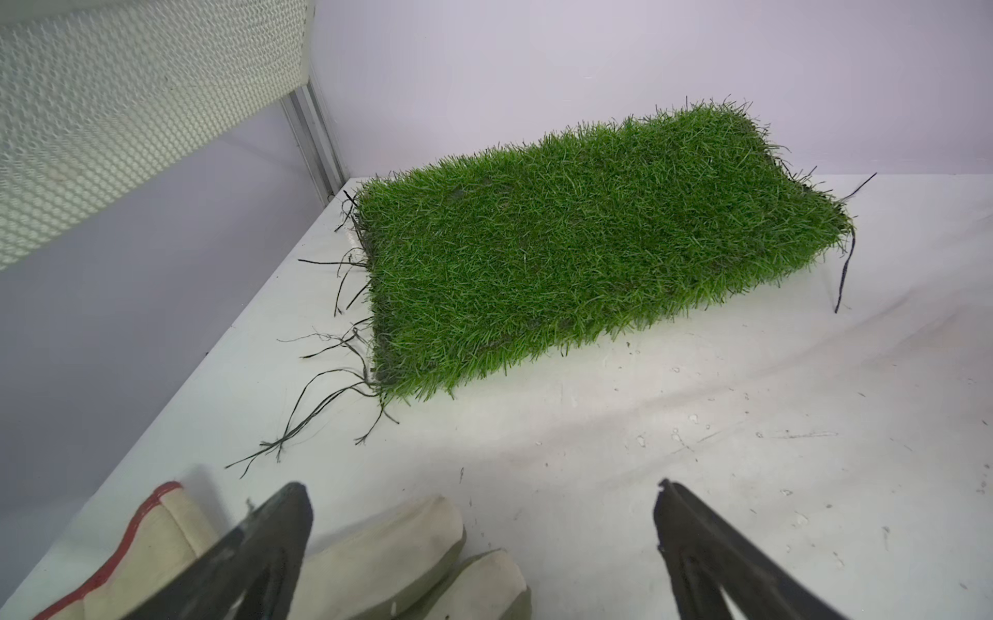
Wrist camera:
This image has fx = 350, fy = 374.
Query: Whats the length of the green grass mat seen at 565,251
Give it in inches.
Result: 13 inches
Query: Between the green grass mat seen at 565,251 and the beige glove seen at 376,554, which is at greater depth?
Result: the green grass mat
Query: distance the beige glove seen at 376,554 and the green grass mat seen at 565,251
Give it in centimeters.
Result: 20 centimeters
